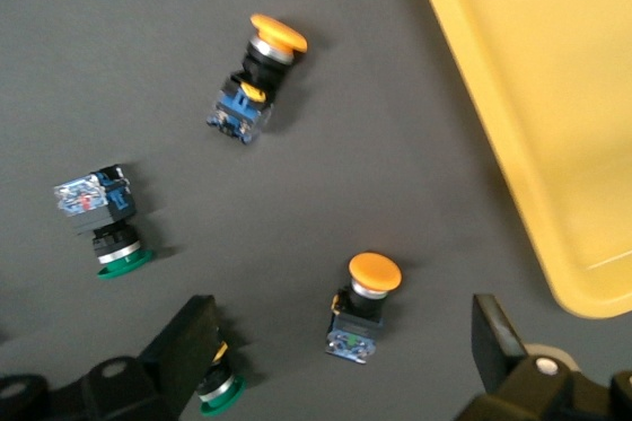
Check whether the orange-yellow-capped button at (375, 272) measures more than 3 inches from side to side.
No.

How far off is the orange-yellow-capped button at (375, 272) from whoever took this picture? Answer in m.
Roughly 0.317 metres.

